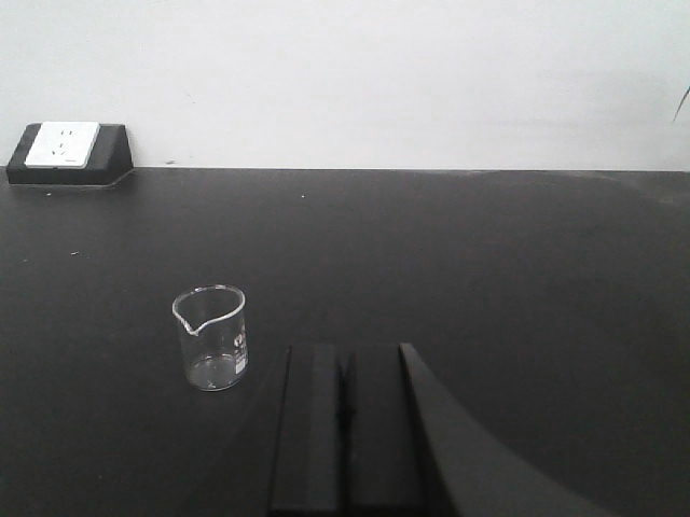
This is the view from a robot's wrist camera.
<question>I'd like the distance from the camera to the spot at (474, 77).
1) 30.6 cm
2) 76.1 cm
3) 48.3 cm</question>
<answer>2</answer>
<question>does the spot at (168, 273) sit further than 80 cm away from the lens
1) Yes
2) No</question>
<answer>2</answer>
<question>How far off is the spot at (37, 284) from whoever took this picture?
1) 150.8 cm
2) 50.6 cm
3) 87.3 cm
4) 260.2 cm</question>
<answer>2</answer>
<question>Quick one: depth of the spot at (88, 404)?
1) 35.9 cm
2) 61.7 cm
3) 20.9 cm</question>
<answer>1</answer>
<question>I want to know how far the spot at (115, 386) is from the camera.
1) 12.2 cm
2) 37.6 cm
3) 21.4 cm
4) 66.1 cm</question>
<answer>2</answer>
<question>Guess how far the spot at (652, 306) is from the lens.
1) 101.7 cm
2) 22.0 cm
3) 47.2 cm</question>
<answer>3</answer>
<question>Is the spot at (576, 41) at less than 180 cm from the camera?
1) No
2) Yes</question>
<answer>2</answer>
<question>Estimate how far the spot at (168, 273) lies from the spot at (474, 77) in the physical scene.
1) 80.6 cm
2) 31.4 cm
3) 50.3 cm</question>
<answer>3</answer>
